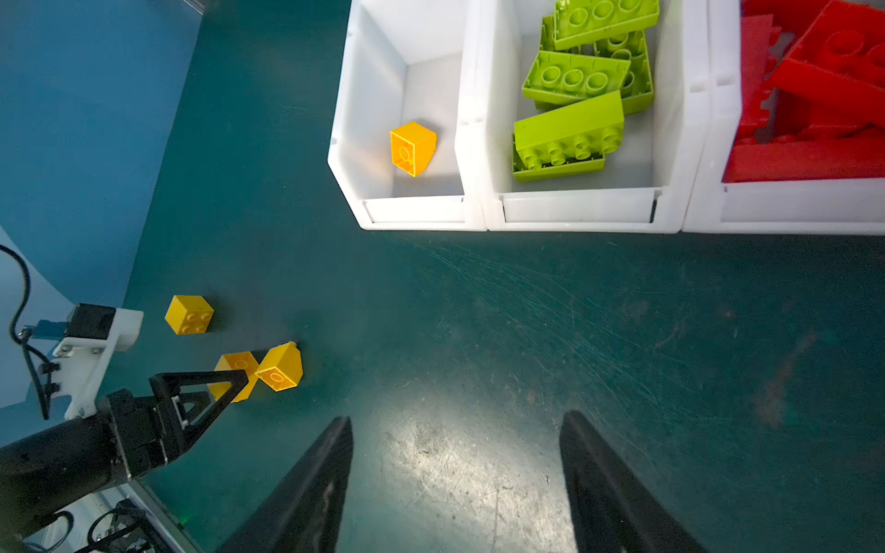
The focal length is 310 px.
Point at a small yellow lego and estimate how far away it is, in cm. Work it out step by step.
Pixel: (281, 371)
Opposite edges: (273, 348), (287, 388)
Apparent span = √((287 - 273)² + (388 - 348)²) = 42 px
Physical span ≈ 4.2 cm
Depth = focal length × physical span / apparent span = 310 × 4.2 / 42 = 31.0 cm
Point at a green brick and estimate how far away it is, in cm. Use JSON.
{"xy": [585, 20], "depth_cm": 21.5}
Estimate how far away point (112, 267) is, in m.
0.50
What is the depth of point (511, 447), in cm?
23.4
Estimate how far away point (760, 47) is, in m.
0.18
